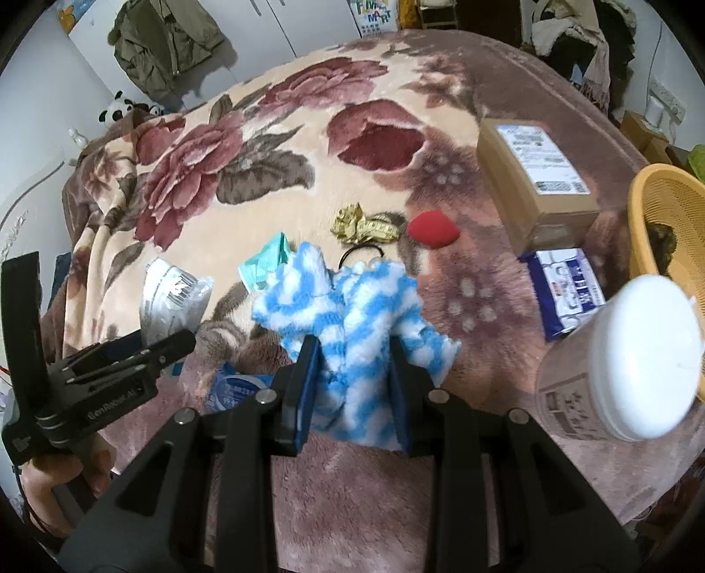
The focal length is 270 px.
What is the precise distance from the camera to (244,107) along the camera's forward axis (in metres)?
0.72

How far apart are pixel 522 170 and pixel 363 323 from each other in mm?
243

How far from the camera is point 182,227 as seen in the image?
52.6cm

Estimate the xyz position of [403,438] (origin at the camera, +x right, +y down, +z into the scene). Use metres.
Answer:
(0.016, 0.047, 0.071)

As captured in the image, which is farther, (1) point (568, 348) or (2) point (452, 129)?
(2) point (452, 129)

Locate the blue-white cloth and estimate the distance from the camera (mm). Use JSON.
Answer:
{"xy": [353, 318], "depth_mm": 111}

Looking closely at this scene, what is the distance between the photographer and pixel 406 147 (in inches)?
14.48

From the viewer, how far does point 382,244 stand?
312 millimetres

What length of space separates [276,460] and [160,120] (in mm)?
1337

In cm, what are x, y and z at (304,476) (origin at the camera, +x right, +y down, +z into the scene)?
(-4.4, 19.4, 21.7)

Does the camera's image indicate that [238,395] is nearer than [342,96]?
Yes

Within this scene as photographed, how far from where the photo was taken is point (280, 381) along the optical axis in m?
0.09

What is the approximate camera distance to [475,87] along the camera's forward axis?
1.285ft

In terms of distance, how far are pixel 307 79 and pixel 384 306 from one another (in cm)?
83.9

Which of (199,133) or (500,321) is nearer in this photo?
(500,321)

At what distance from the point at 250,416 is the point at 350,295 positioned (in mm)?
68

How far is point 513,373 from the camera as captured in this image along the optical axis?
20.4 centimetres

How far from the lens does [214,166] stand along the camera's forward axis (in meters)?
0.58
